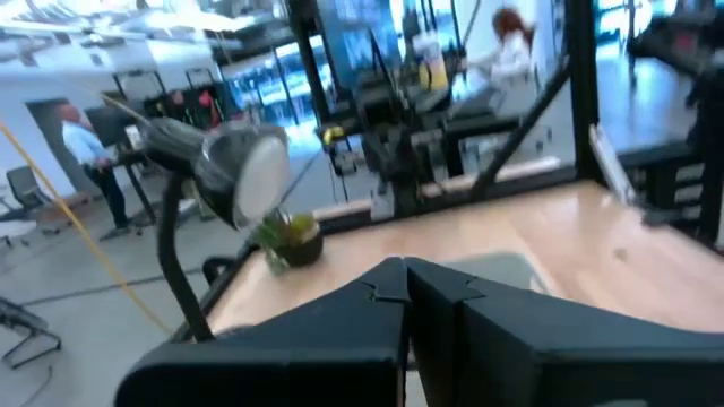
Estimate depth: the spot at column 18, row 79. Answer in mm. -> 3986 mm.
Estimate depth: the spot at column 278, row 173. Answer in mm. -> 425 mm.
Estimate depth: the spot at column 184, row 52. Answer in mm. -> 4509 mm.
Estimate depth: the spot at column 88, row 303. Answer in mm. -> 2836 mm.
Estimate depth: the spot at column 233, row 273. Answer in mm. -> 731 mm.
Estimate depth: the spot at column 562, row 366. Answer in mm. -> 43 mm.
